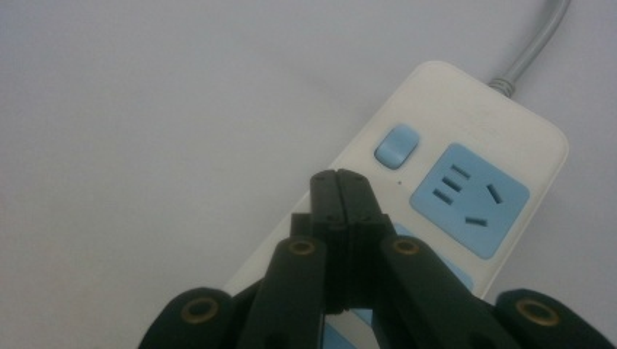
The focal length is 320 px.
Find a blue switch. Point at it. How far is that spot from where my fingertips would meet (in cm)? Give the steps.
Where the fingertips would meet: pixel (333, 192), depth ≈ 11.2 cm
Blue switch: pixel (399, 143), depth ≈ 12.6 cm
Forward = object depth − fingertip depth = 12.6 − 11.2 = 1.4 cm
Right of the fingertips ≈ 2.7 cm
Down from the fingertips ≈ -1.9 cm
Total distance = √(forward² + right² + down²) = √(1.4² + 2.7² + (-1.9)²) = 3.6 cm
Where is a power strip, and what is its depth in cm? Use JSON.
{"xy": [457, 154], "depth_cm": 12.4}
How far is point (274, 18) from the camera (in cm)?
19.1
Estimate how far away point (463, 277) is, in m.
0.107
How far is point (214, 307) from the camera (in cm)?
5.6
